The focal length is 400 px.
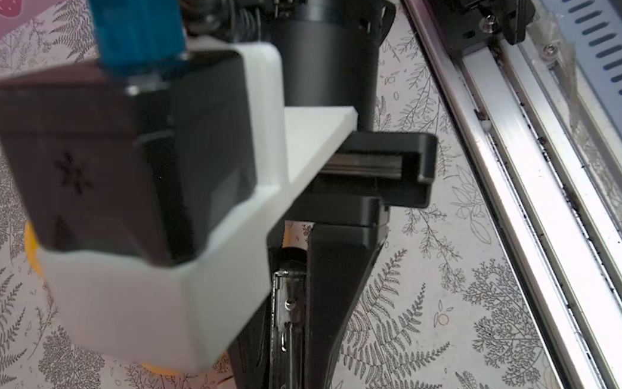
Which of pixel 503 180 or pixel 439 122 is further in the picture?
pixel 439 122

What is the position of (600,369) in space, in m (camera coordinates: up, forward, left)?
(-0.108, 0.267, -0.189)

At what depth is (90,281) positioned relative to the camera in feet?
0.201

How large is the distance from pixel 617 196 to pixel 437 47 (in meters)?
0.178

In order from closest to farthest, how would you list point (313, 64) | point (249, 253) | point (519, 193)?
point (249, 253), point (313, 64), point (519, 193)

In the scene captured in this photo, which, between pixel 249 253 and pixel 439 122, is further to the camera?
pixel 439 122

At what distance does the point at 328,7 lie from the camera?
0.138 m

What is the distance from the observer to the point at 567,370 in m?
0.280

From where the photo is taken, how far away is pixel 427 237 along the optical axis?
12.67 inches

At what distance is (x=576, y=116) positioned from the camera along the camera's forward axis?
314 millimetres

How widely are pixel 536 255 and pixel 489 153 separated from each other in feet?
0.266

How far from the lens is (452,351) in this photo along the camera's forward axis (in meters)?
0.291

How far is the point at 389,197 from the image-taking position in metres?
0.139

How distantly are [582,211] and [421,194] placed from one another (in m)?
0.227

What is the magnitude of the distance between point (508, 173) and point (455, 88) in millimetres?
81

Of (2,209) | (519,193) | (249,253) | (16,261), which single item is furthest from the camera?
(2,209)

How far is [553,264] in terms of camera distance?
29.4 cm

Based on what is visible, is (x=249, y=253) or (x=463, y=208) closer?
(x=249, y=253)

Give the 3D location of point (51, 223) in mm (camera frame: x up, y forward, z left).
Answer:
(-4, 59, 40)

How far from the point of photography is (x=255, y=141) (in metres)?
0.075

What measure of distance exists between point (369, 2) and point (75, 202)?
0.124 m

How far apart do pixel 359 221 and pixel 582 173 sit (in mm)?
254

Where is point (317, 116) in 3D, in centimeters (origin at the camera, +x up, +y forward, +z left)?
(2.1, 12.1, -0.1)
